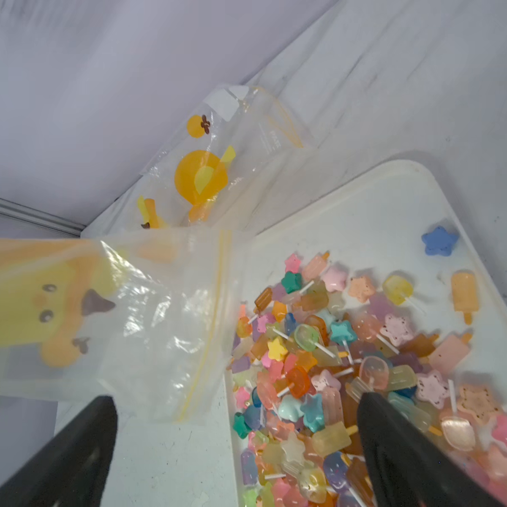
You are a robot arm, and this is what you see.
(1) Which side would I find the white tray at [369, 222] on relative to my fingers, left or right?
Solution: right
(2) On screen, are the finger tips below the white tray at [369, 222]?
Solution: yes
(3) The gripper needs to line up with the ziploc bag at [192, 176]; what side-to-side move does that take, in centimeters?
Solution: left: 6.4cm
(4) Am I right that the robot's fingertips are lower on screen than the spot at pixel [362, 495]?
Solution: no
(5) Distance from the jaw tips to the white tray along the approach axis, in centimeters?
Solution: 19.8cm
